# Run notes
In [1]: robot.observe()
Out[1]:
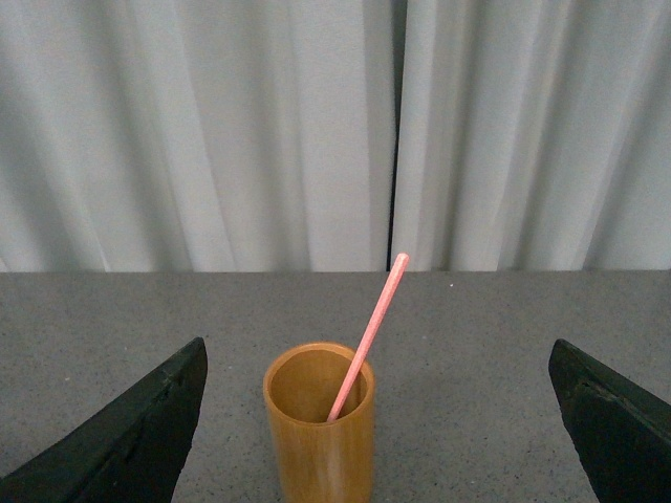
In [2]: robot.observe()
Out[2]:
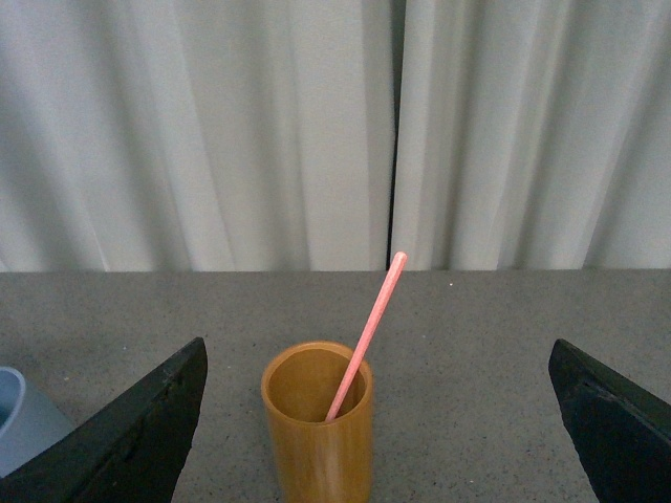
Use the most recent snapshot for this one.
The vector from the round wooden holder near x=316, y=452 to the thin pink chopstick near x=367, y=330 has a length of 90 millimeters.
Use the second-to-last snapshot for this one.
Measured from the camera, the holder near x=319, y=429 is 272 millimeters away.
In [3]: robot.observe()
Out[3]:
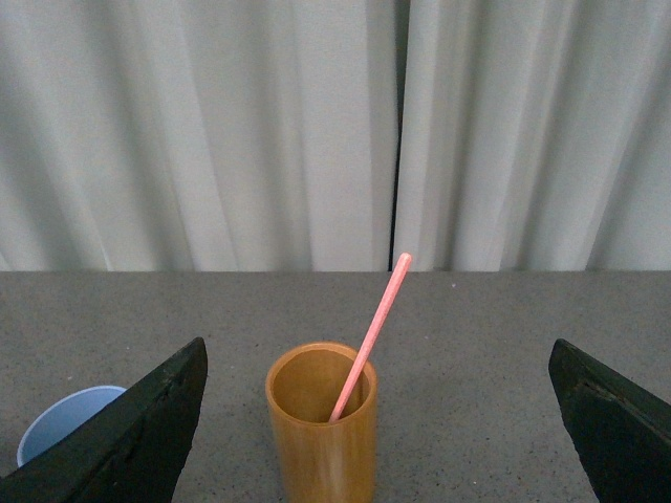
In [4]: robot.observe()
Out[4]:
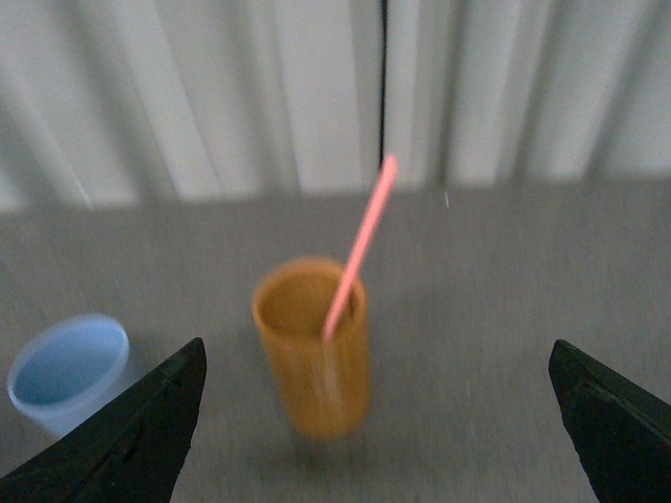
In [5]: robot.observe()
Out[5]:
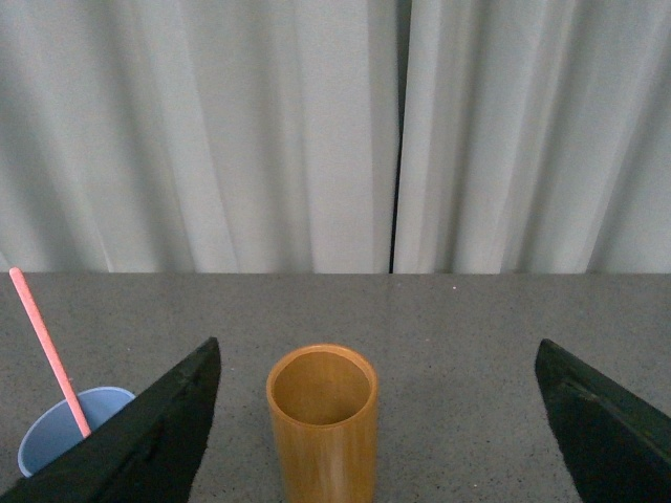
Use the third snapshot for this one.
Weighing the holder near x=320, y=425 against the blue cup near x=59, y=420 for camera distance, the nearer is the holder.
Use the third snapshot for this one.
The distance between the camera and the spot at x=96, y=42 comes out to 517 millimeters.
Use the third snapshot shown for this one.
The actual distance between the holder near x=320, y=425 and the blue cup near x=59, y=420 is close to 212 millimeters.
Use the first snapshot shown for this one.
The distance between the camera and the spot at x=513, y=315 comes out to 570 millimeters.
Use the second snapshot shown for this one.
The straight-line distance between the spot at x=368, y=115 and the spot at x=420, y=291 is 262 millimeters.
